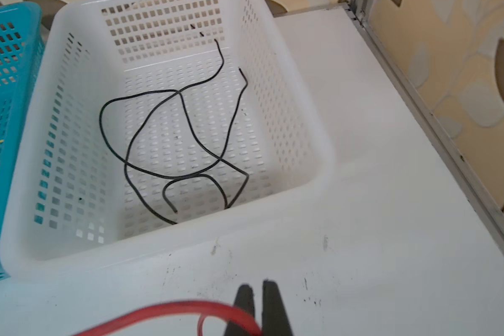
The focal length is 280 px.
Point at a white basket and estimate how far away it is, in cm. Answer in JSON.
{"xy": [130, 41], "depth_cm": 42.4}
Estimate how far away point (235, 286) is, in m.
0.277
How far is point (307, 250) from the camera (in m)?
0.292
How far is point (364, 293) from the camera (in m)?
0.269
